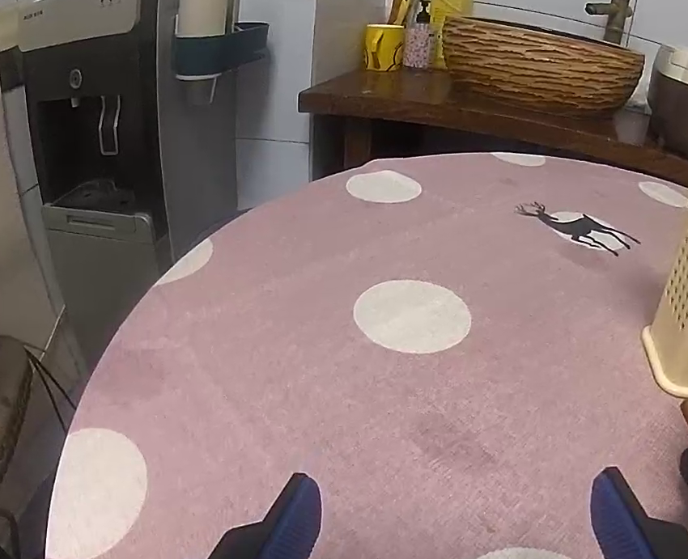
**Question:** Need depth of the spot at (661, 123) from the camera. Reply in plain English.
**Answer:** Estimated at 664 mm.

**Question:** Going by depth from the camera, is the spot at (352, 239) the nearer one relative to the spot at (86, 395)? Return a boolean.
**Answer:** False

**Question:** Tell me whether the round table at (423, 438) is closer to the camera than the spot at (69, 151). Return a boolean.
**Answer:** True

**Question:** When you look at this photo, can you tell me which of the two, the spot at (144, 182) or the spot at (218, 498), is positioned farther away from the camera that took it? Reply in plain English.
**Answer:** The spot at (144, 182) is farther.

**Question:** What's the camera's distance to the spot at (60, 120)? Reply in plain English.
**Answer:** 770 mm.

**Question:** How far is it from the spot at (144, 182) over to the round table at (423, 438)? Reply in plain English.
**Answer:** Straight line: 725 mm.

